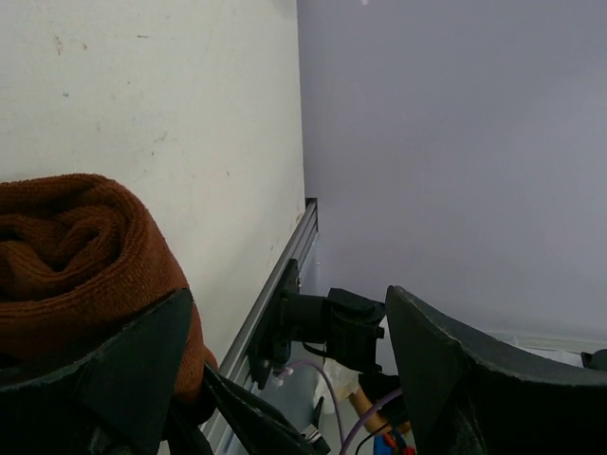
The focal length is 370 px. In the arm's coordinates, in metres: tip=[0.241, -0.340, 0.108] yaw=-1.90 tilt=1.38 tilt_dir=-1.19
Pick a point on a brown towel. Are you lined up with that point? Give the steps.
Brown towel: at (87, 260)
Going straight down, the gripper lands at: (71, 273)
Gap right in the picture: about -0.049 m (measured parallel to the ground, though from here the point appears right of the landing spot)
Gap up in the picture: about 0.021 m
Picture right, in the arm's axes = (cos(yaw), sin(yaw)) = (cos(-1.90), sin(-1.90)) = (-0.323, -0.946)
Picture up, in the arm's axes = (-sin(yaw), cos(yaw)) = (0.946, -0.323)
Move = gap right * picture right + gap up * picture up = -0.049 * (-0.323, -0.946) + 0.021 * (0.946, -0.323) = (0.036, 0.040) m
Target = tip + move = (0.241, -0.340) + (0.036, 0.040) = (0.277, -0.300) m
Distance to move = sqrt(0.036^2 + 0.040^2) = 0.054 m
Lined up (within 0.02 m)? 0.054 >= 0.02, so no
